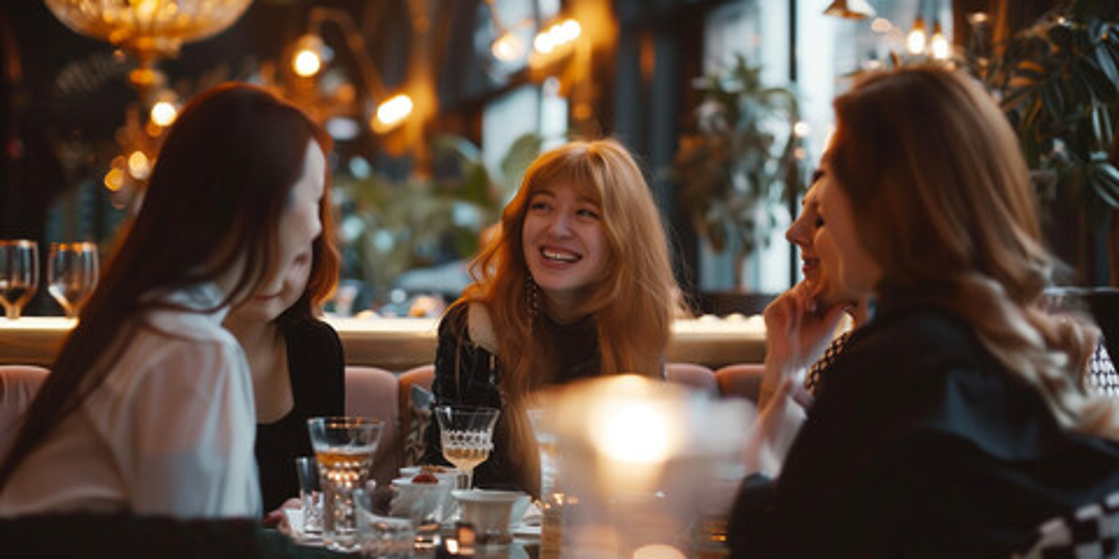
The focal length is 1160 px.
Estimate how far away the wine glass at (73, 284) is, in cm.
323.6
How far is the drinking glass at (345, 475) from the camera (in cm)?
177.6
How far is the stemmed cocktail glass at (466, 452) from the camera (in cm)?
204.5
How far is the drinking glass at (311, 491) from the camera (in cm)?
189.0
